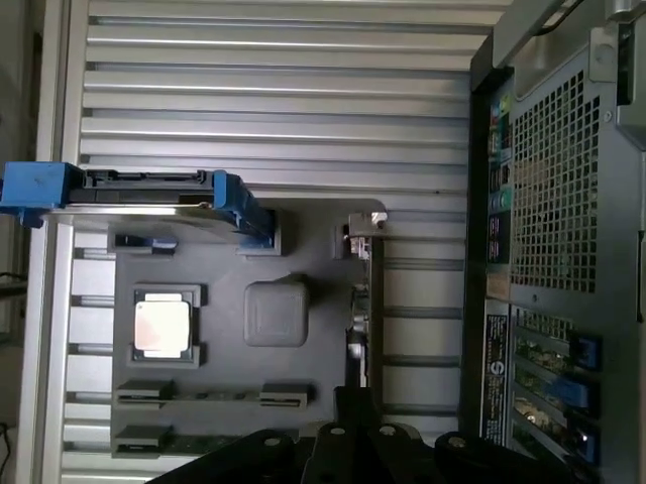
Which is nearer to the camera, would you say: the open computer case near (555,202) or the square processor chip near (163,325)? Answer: open computer case
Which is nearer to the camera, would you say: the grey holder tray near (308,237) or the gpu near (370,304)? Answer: gpu
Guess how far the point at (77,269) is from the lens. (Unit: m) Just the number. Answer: 0.33
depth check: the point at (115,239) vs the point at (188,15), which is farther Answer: point at (188,15)
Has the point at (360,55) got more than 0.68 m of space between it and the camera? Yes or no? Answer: No.
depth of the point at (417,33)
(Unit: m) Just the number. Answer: 0.34
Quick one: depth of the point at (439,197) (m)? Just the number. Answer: 0.33
